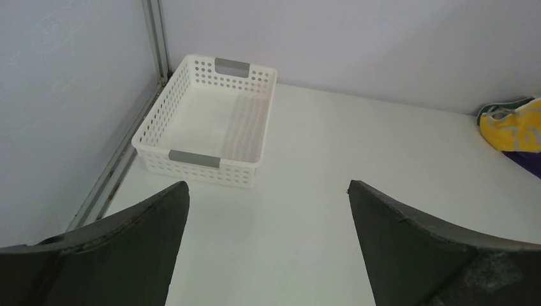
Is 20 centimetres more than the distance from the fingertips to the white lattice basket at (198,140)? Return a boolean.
false

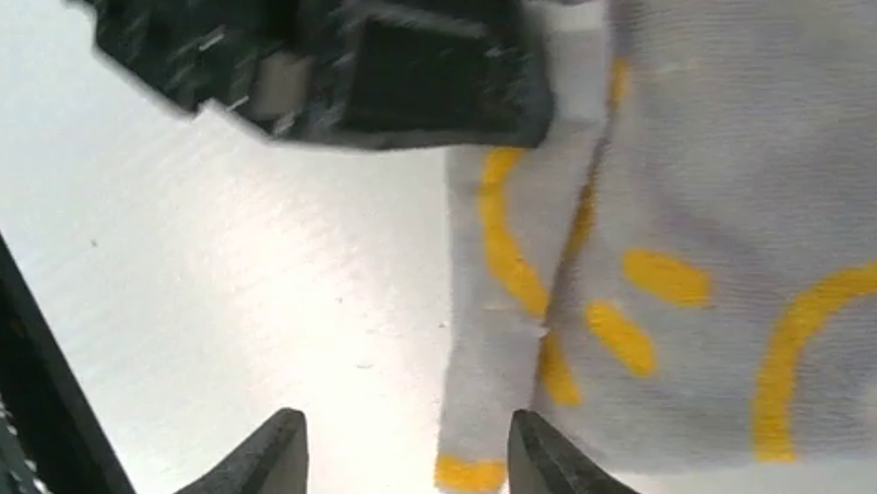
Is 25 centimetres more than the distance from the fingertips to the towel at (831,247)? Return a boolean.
true

